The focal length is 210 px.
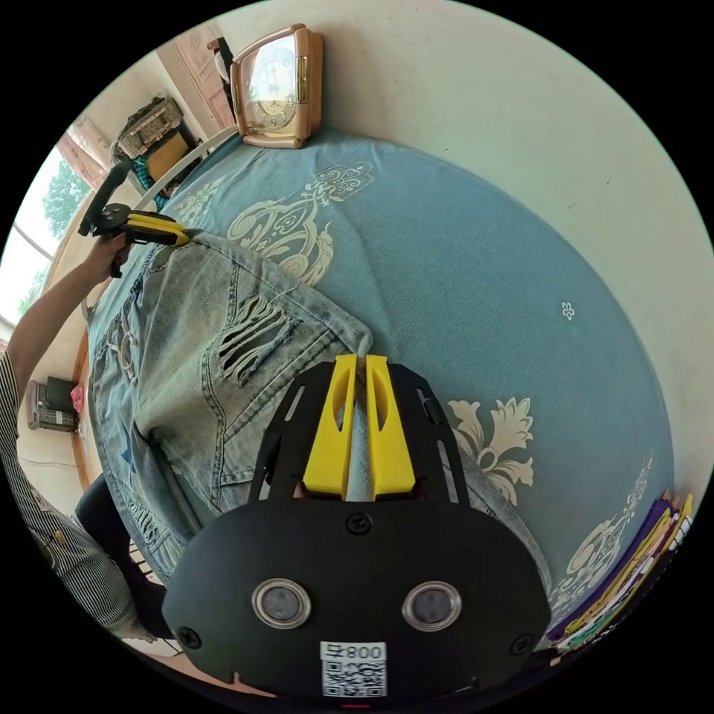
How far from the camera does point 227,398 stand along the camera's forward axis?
17.3cm

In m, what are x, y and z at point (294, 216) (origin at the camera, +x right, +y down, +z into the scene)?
(-0.084, -0.185, 0.220)

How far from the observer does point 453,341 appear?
0.536 ft

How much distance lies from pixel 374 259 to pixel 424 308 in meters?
0.070

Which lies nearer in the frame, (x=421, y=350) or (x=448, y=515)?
(x=448, y=515)

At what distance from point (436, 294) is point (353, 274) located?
0.079 metres

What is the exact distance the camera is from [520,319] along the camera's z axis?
0.157 m

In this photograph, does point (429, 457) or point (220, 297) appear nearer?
point (429, 457)

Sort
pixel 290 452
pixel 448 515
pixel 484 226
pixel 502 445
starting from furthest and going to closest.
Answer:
pixel 484 226 → pixel 502 445 → pixel 290 452 → pixel 448 515

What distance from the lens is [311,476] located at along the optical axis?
0.060m

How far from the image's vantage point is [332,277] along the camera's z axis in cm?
19.2

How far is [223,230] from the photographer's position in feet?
0.790

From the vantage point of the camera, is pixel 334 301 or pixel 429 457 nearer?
pixel 429 457

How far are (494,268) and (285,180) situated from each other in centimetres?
33.0

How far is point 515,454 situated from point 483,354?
0.300 feet

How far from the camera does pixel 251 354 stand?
174mm

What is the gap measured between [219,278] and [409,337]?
0.773 ft

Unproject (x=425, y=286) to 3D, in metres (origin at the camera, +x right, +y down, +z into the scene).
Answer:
(0.059, -0.068, 0.176)

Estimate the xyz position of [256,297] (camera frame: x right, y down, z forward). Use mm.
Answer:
(-107, -67, 194)

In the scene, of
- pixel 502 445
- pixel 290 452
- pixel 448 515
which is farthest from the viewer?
pixel 502 445

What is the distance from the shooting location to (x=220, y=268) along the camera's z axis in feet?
0.703

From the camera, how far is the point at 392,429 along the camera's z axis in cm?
7.6

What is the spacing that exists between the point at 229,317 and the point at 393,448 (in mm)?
214
